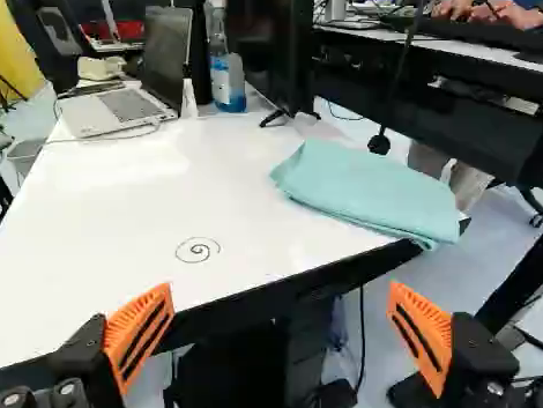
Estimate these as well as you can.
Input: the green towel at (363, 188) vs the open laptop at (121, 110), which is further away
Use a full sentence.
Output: In this photo, of the green towel at (363, 188) and the open laptop at (121, 110), the more distant one is the open laptop.
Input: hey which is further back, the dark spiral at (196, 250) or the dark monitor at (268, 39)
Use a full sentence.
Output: Given the dark spiral at (196, 250) and the dark monitor at (268, 39), the farther one from the lens is the dark monitor.
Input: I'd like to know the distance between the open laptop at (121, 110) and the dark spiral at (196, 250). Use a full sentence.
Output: The real-world distance between the open laptop at (121, 110) and the dark spiral at (196, 250) is approximately 21.7 inches.
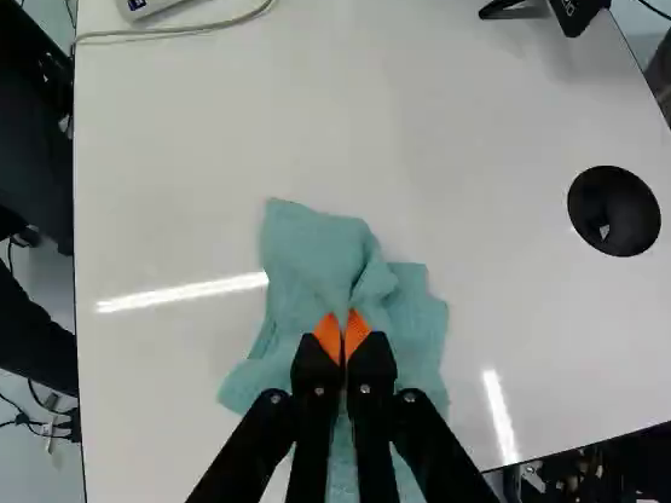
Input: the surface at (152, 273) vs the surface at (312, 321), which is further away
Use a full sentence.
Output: In this photo, of the surface at (152, 273) and the surface at (312, 321), the more distant one is the surface at (152, 273).
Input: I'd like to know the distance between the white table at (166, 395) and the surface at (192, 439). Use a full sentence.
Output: The real-world distance between the white table at (166, 395) and the surface at (192, 439) is approximately 1.6 inches.
